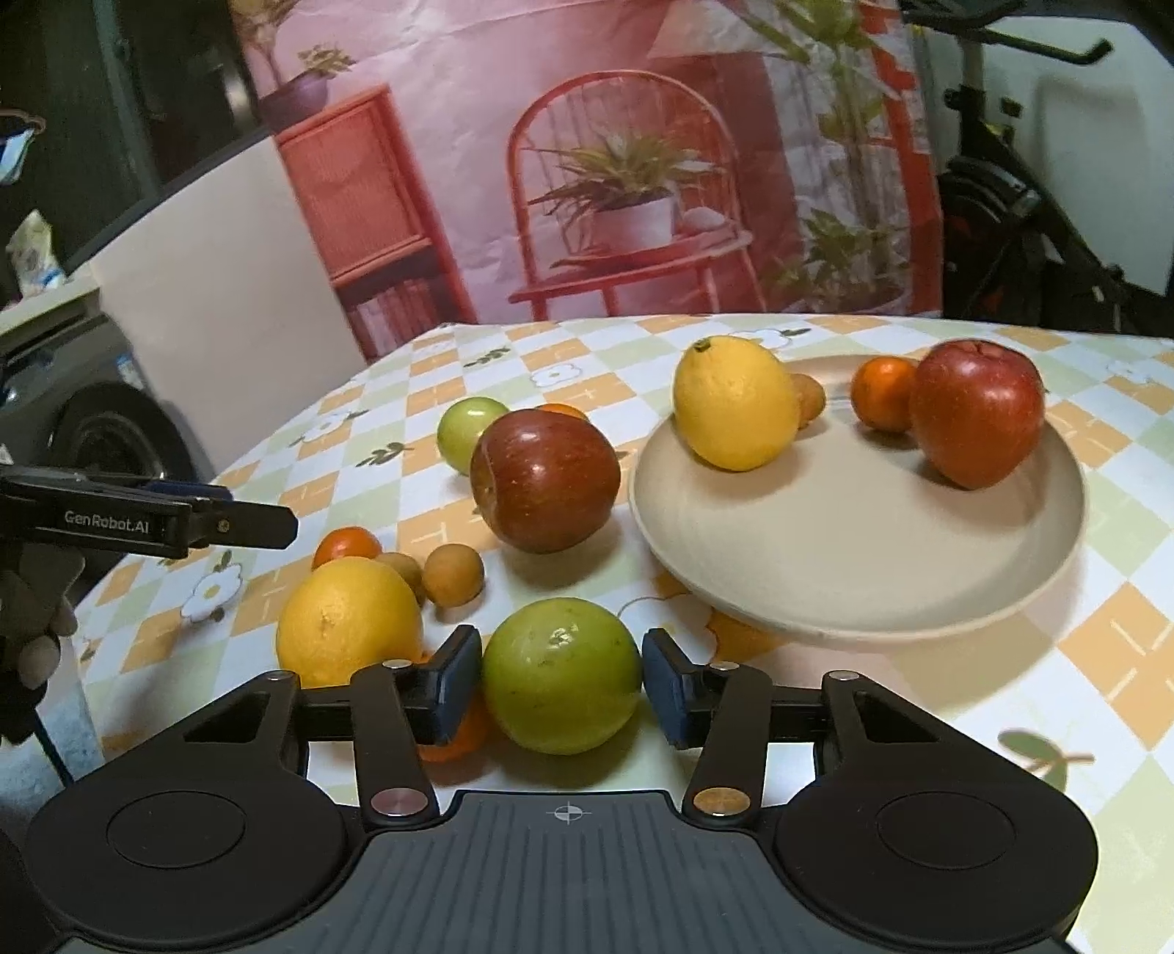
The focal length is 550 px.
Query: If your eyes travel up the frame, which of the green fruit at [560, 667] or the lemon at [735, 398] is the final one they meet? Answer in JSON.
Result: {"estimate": "the lemon"}
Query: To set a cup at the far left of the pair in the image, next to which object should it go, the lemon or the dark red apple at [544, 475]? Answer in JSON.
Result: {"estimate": "the dark red apple"}
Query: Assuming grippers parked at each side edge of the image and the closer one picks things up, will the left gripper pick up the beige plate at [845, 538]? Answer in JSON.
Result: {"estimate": "no"}
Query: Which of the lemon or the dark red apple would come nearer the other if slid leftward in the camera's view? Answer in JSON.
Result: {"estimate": "the lemon"}
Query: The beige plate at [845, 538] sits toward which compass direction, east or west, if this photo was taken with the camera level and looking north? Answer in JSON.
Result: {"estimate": "east"}
